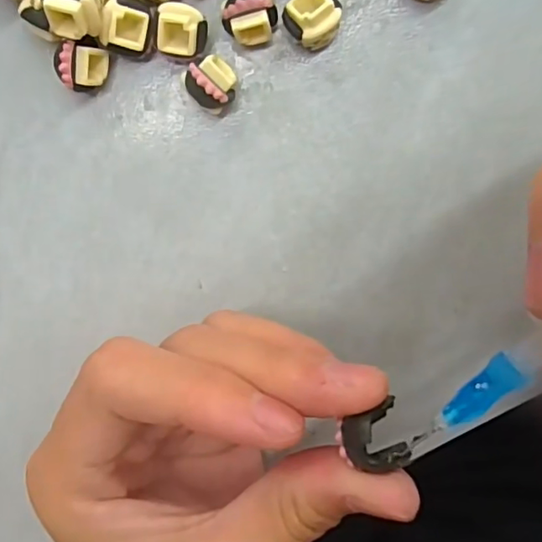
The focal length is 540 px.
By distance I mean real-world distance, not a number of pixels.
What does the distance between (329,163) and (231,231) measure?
0.127ft

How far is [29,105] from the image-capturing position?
172 millimetres

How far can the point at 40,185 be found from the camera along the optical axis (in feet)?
0.58

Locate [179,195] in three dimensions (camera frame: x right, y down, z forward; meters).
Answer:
(-0.030, -0.025, 0.177)

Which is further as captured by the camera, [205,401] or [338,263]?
[338,263]

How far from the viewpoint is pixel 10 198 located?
178 mm

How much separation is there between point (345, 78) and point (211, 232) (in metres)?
0.07

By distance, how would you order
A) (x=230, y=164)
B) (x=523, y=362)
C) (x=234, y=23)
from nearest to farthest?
1. (x=523, y=362)
2. (x=234, y=23)
3. (x=230, y=164)

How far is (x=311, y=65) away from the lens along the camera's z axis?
0.17 m

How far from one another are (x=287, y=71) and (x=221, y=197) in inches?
1.78

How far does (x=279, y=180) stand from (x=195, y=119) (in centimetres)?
3.4

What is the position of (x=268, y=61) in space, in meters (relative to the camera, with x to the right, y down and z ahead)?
(-0.001, -0.066, 0.167)

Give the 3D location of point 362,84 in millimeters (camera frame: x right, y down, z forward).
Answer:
(29, -59, 168)

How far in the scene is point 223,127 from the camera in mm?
172

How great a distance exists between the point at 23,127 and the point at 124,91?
0.04 m

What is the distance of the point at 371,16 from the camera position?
0.16 m

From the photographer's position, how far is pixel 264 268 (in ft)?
0.59

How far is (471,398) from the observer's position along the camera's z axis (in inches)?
4.16

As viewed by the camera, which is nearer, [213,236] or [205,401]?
[205,401]

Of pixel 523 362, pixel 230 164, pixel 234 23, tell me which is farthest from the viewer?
pixel 230 164

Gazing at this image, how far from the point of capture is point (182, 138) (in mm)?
173

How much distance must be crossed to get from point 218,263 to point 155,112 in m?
0.05

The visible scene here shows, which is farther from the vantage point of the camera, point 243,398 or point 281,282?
point 281,282
